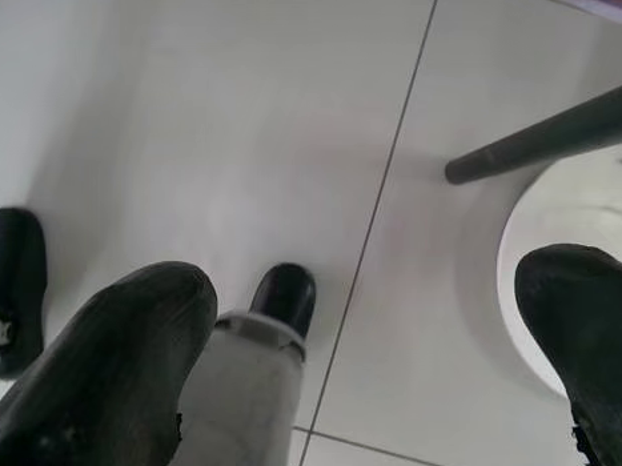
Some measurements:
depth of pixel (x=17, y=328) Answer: 23.8 inches
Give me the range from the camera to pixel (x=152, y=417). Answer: 3.0 inches
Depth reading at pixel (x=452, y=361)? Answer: 25.1 inches
